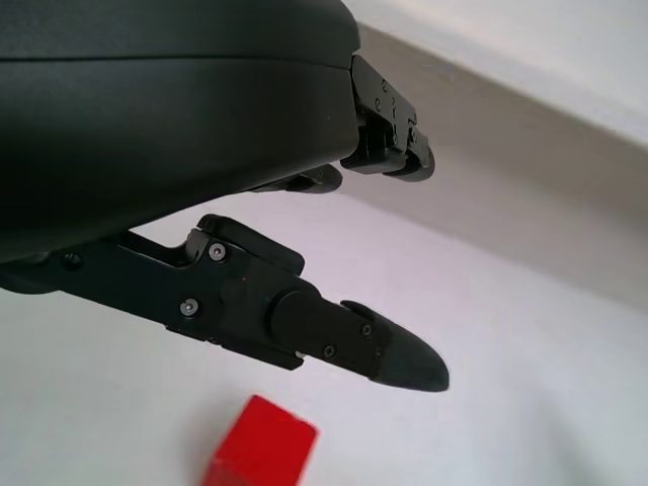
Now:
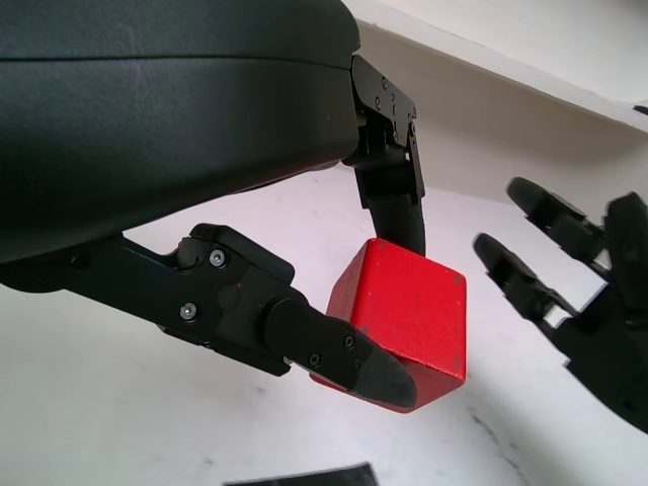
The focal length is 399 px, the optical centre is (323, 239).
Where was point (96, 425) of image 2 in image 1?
out of view
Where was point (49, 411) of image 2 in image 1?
out of view
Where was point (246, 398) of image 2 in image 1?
out of view
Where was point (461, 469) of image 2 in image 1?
out of view
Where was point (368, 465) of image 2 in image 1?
out of view
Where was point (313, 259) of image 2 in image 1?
[479, 401]
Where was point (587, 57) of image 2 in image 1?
out of view
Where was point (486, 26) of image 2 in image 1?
out of view
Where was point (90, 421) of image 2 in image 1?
out of view
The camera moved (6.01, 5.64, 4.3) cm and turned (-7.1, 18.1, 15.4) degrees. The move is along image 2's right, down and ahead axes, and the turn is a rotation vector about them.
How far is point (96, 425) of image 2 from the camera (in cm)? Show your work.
In image 1: out of view, so can't triangulate
Depth ≈ 19.0 cm
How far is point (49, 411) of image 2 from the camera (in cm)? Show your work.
In image 1: out of view, so can't triangulate
Depth ≈ 19.0 cm
